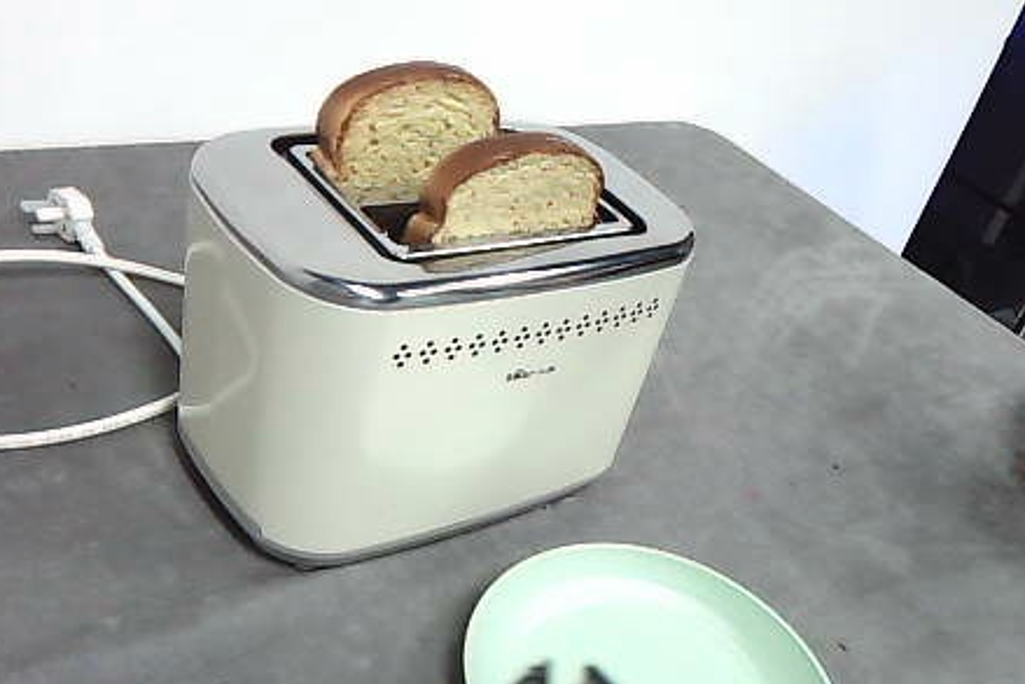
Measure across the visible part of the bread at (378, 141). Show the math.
Real size ~ 8.7 cm
Opposite edges: (333, 180), (463, 70)
Size in pixels = sqrt((463 - 333)**2 + (180 - 70)**2) = 170 px
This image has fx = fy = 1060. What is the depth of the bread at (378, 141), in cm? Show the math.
Depth = focal length * real size / size in pixels = 1060 * 8.7 / 170 = 54.2 cm
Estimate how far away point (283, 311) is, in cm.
45.5
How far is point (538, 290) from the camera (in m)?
0.495
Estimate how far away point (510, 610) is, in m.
0.554
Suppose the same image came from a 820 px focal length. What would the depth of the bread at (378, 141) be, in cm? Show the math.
Depth = focal length * real size / size in pixels = 820 * 8.7 / 170 = 42.0 cm
